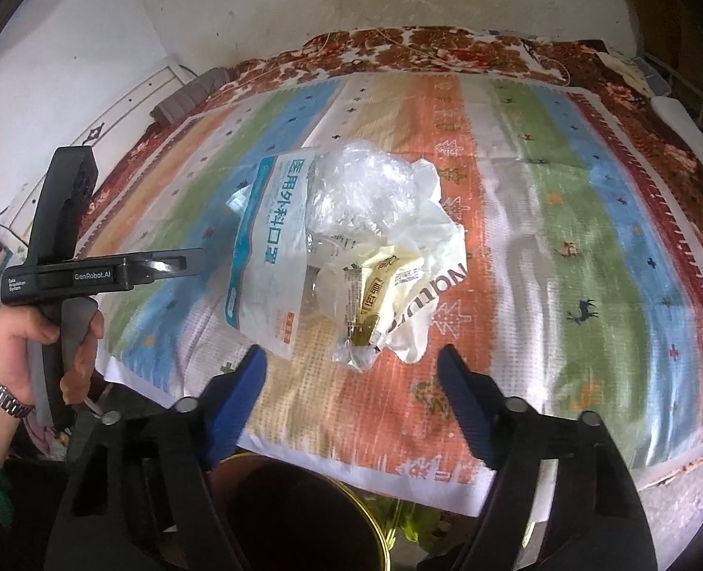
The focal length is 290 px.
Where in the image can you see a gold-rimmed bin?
(308,518)

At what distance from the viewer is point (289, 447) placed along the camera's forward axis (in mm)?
221

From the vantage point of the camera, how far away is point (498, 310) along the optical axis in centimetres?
23.5

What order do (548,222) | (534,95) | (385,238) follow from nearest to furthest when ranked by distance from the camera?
(385,238) < (548,222) < (534,95)

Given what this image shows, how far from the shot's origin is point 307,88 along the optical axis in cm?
65.5

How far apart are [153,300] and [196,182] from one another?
283 millimetres

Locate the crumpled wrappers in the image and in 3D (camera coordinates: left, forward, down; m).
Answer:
(382, 262), at (-0.020, 0.184, -0.015)

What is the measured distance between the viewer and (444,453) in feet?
0.609

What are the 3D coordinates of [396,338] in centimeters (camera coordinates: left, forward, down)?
(-3.2, 19.7, 3.7)

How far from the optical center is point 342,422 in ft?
0.700

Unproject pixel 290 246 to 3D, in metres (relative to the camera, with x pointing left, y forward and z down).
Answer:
(0.048, 0.220, -0.031)

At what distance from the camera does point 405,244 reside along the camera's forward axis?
8.10 inches

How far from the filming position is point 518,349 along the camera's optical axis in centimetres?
21.1

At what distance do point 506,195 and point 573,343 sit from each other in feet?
0.647

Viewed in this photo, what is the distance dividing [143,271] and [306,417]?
16.9 centimetres

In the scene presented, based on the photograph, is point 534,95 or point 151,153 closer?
point 534,95

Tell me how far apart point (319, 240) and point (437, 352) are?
0.134 meters

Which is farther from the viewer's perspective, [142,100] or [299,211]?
[142,100]

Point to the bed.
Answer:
[586, 225]

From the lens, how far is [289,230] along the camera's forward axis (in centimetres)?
22.1
